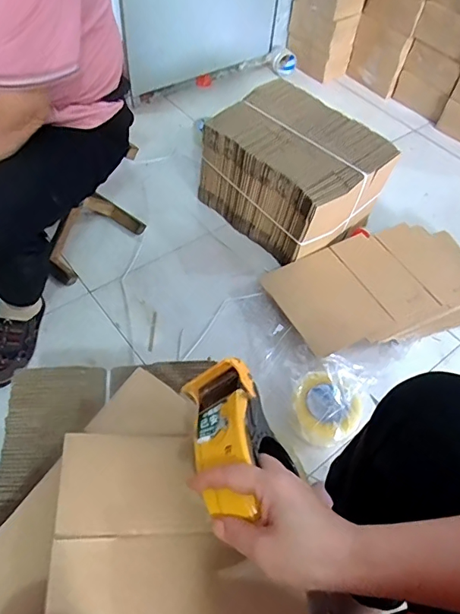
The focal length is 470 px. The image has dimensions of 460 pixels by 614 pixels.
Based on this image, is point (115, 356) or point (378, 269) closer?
point (115, 356)

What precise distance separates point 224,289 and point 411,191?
66.4 centimetres

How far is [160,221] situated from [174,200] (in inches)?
3.50

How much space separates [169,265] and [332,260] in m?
0.39

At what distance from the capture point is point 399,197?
1366 mm

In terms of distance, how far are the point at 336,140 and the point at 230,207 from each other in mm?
299

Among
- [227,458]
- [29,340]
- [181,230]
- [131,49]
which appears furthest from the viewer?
[131,49]

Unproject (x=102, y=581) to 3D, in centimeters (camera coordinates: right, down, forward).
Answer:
(-11.1, 23.7, 40.4)

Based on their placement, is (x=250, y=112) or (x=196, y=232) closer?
(x=250, y=112)

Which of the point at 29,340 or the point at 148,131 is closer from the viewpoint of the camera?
the point at 29,340

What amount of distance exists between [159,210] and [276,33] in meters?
0.90

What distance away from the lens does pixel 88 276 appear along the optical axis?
1.07 meters

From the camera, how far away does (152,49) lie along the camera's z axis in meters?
1.42

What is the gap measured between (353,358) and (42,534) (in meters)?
0.68

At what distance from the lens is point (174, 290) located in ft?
3.56

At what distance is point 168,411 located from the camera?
55.9 cm

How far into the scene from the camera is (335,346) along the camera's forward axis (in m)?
0.98

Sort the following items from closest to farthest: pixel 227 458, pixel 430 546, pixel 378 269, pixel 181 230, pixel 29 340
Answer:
1. pixel 430 546
2. pixel 227 458
3. pixel 29 340
4. pixel 378 269
5. pixel 181 230

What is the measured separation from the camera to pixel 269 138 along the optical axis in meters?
1.06

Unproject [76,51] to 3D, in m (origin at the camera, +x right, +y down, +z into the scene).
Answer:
(-0.216, -0.359, 0.656)

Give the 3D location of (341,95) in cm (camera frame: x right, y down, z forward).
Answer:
(40.2, -75.9, 167.6)

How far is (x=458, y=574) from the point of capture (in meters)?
0.31

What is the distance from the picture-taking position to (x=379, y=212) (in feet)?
4.58
